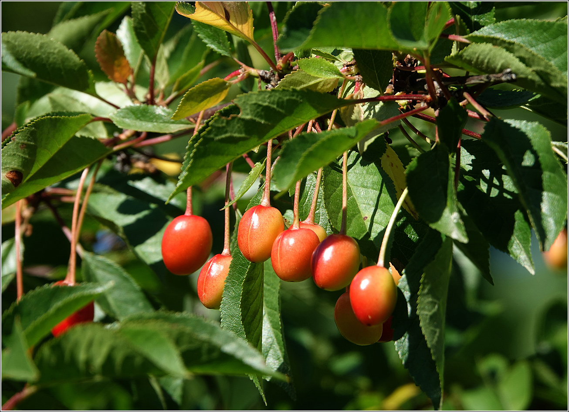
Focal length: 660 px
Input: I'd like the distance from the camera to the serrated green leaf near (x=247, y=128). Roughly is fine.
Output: 17 centimeters.
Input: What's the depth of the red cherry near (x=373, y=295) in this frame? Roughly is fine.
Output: 16 centimeters.
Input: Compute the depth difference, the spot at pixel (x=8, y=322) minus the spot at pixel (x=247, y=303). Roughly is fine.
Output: -4 centimeters.
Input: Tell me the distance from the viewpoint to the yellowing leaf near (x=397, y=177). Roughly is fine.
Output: 19 centimeters.
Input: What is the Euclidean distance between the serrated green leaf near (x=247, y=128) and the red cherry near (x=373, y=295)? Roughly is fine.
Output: 5 centimeters.
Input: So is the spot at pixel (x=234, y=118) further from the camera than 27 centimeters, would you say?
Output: No.
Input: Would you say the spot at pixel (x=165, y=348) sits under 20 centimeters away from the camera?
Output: Yes.
